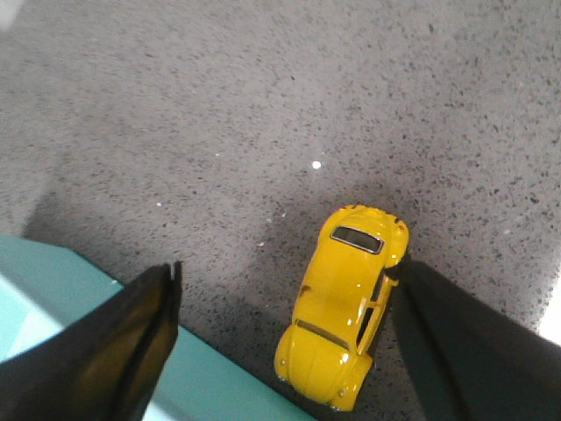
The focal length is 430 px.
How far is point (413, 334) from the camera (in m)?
0.102
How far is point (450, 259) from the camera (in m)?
0.231
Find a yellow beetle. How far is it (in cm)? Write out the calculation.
Pixel: (322, 359)
Edges: (308, 397), (379, 209)
Apparent span = √((379 − 308)² + (397 − 209)²) = 201 px
Actual span ≈ 10.3 cm
Distance from the camera = focal length × actual span ÷ apparent span = 430 × 10.3 ÷ 201 = 22.0 cm
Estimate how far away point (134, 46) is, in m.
0.356
